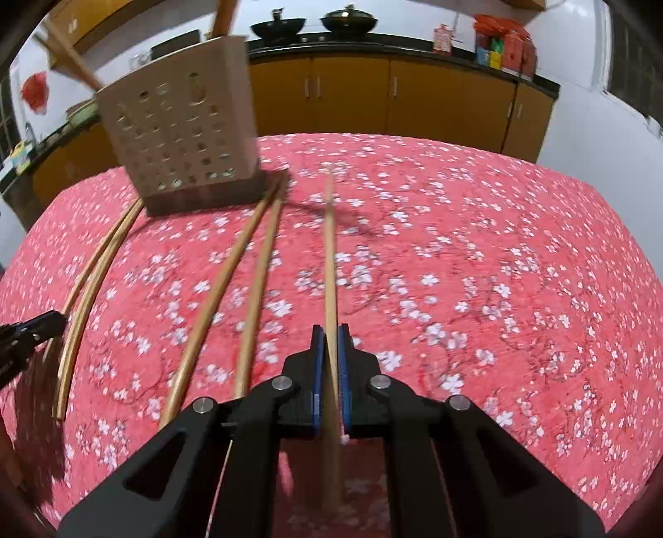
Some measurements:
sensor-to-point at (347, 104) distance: 109.5 centimeters
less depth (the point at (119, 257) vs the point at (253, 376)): the point at (253, 376)
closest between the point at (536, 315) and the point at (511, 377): the point at (511, 377)
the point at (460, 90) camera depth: 98.5 centimeters
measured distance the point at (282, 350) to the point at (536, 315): 16.4 centimeters
